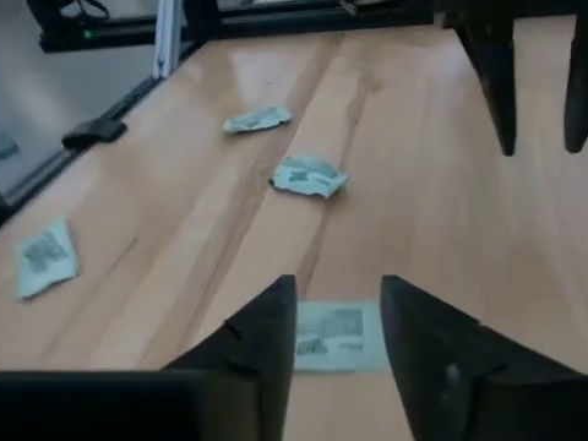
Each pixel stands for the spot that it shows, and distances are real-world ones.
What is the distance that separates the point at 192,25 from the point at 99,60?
0.146 metres

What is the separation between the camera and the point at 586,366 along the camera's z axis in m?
0.148

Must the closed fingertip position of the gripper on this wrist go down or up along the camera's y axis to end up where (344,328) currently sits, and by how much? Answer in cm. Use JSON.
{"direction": "down", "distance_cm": 2.9}

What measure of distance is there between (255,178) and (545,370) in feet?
0.763

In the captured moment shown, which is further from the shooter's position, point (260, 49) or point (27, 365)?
point (260, 49)

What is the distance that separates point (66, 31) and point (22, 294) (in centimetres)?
51.0

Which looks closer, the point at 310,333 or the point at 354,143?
the point at 310,333

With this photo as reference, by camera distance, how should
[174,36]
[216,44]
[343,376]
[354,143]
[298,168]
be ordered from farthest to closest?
[216,44] → [174,36] → [354,143] → [298,168] → [343,376]

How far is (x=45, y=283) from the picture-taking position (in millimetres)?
230

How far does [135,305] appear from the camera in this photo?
0.685 ft

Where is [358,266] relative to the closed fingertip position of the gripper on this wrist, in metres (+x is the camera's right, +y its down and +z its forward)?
(0.021, 0.004, 0.094)

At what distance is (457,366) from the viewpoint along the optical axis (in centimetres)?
6.4

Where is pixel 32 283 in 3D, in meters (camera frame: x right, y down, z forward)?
(-0.153, 0.037, 0.232)

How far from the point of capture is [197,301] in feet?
0.667

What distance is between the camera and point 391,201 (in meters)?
0.235

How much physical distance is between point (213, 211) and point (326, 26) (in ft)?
1.060

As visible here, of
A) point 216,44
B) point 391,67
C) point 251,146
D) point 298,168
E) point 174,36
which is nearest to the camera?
point 298,168

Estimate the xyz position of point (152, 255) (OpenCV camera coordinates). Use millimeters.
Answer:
(-83, 21, 235)

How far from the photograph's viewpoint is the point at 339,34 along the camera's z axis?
1.502 ft

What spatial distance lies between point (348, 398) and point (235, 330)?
10.2 centimetres

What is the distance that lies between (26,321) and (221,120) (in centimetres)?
21.0

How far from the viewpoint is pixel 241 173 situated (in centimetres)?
28.2

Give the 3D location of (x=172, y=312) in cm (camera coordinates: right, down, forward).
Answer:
(-6.1, 4.7, 20.1)

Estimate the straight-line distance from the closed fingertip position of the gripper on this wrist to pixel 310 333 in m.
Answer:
0.077

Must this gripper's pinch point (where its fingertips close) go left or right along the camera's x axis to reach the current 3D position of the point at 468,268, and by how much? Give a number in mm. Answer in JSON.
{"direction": "right", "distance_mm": 73}

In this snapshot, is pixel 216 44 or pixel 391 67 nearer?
pixel 391 67

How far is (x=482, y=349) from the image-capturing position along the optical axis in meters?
0.065
